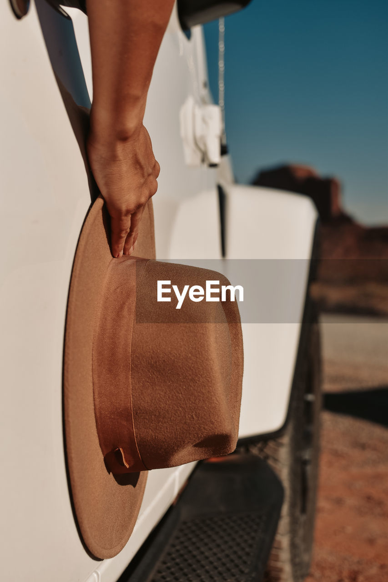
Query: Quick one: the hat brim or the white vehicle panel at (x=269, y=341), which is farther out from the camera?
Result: The white vehicle panel
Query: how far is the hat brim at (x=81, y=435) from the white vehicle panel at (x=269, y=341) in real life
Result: 23.0 inches
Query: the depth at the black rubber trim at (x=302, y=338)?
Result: 63.9 inches
